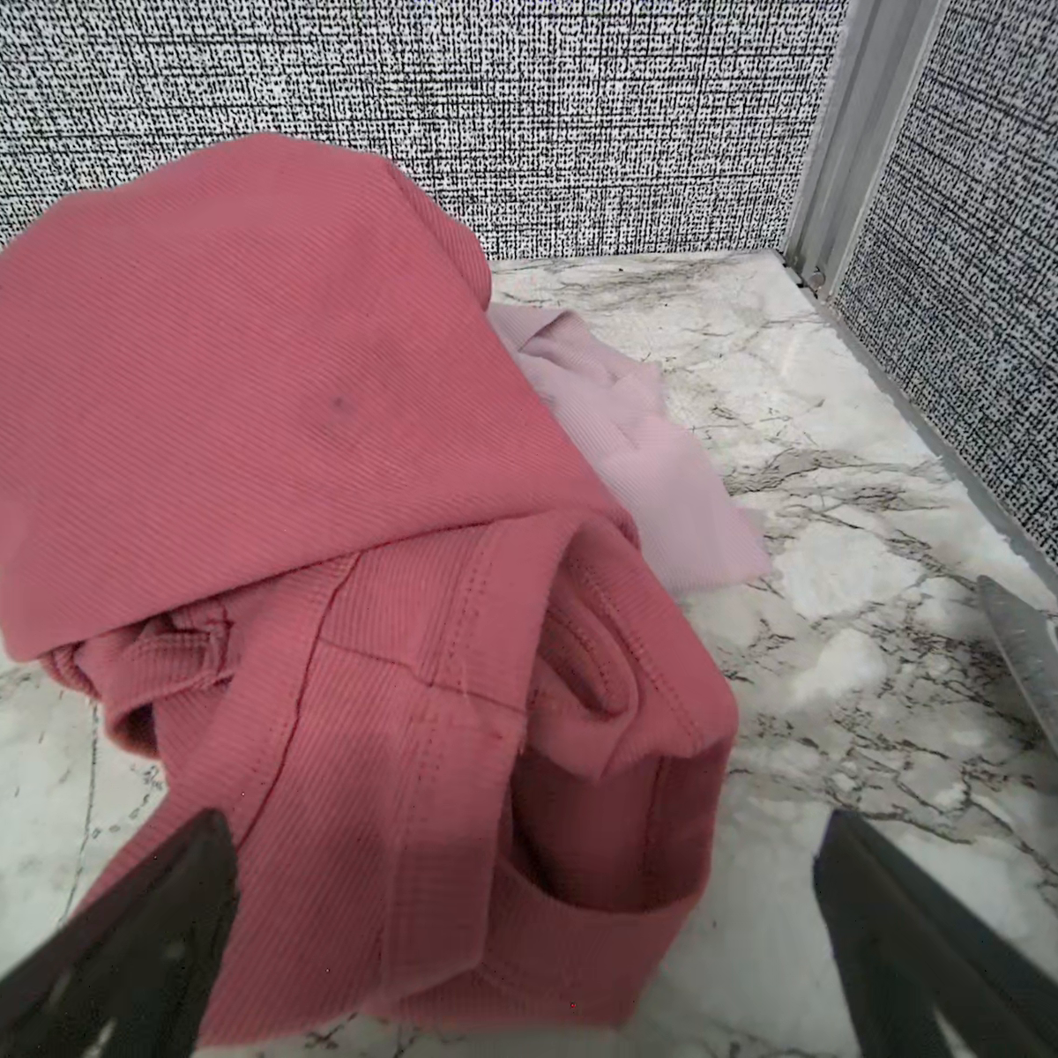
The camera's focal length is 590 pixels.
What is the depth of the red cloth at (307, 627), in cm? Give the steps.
Real size ≈ 13.2 cm
Endpoints: (115, 737), (589, 469)
Size in pixels = sqrt((589 - 115)^2 + (737 - 469)^2) = 545 px
Distance from the camera = focal length * real size / size in pixels = 590 * 13.2 / 545 = 14.3 cm
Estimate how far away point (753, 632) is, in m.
0.211
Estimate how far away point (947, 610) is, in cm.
21.8
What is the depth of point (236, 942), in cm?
11.0
